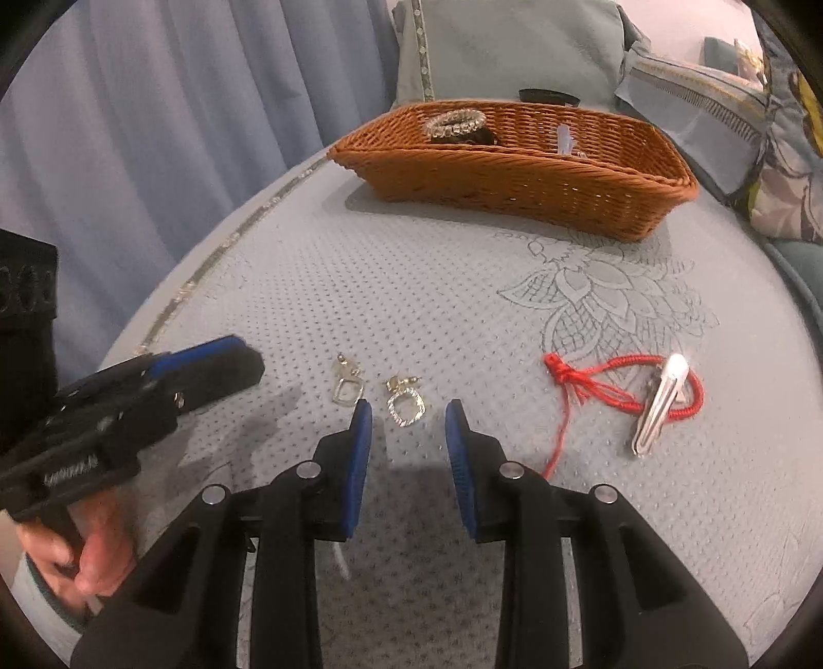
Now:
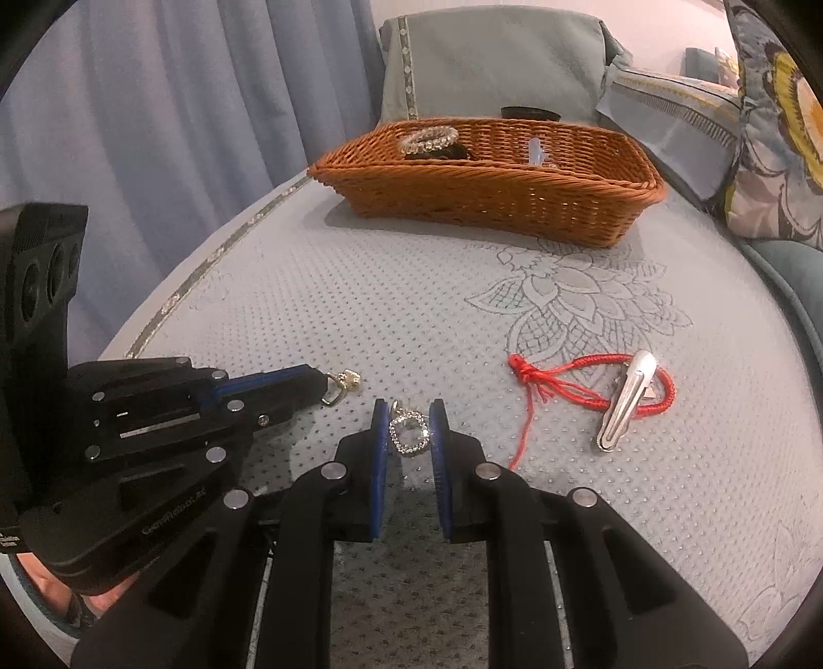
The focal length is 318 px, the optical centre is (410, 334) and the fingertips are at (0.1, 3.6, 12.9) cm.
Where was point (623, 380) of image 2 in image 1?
[657, 384]
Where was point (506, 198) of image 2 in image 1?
[537, 187]
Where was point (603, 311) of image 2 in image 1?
[635, 309]
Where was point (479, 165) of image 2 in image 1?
[511, 152]
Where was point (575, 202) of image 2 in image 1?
[609, 194]
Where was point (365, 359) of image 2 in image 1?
[395, 354]
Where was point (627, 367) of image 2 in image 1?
[661, 370]
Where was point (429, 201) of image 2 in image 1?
[456, 187]
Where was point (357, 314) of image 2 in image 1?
[385, 304]
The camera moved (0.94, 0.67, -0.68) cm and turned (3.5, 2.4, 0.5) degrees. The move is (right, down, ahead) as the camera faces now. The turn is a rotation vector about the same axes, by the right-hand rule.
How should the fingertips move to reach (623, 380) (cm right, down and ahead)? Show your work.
In image 1: (657, 384)
Lens distortion: too large to triangulate
Depth by eye ~ 11.8 cm
Right of the camera ~ 9.6 cm
Down from the camera ~ 2.1 cm
Offset = (right, down, depth) - fingertips = (9.6, 2.1, 11.8) - (0.1, 3.6, 12.9) = (9.5, -1.5, -1.1) cm
If I closed now, would that point be between the fingertips? no
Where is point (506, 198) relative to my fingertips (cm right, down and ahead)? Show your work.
In image 1: (537, 187)
Lens distortion: too large to triangulate
Depth by eye ~ 19.5 cm
Right of the camera ~ 6.5 cm
Down from the camera ~ -9.2 cm
Offset = (right, down, depth) - fingertips = (6.5, -9.2, 19.5) - (0.1, 3.6, 12.9) = (6.4, -12.8, 6.6) cm
If I closed now, would that point be between the fingertips? no
